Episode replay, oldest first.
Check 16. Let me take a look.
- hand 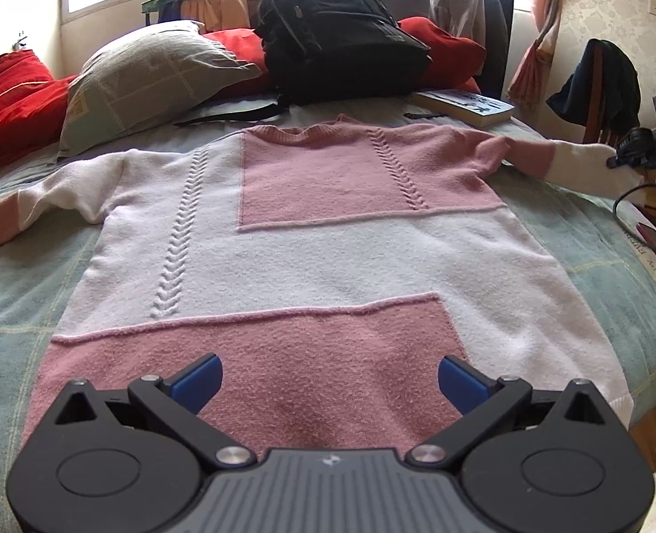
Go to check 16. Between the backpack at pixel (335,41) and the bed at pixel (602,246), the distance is 0.555 m.
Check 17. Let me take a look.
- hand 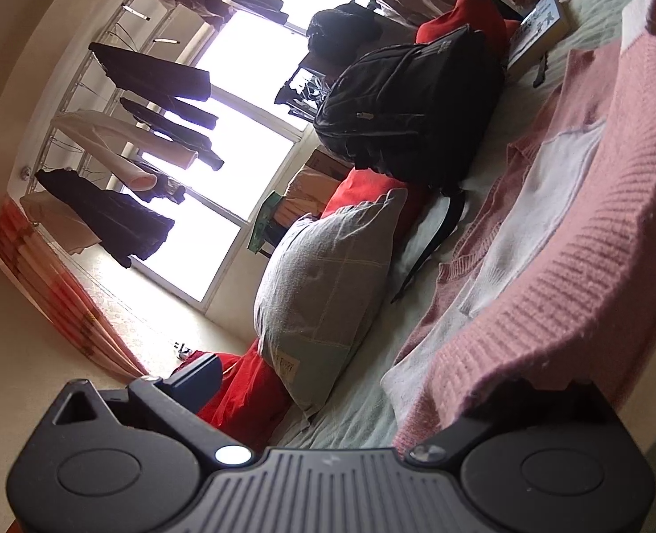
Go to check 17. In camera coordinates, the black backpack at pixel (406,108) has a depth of 0.482 m.
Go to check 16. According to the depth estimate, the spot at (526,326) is 0.212 m from the camera.
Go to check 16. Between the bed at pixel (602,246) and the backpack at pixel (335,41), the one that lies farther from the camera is the backpack.
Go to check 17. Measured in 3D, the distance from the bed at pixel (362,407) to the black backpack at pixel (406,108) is 0.452 m.
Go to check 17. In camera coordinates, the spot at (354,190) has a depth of 0.911 m.
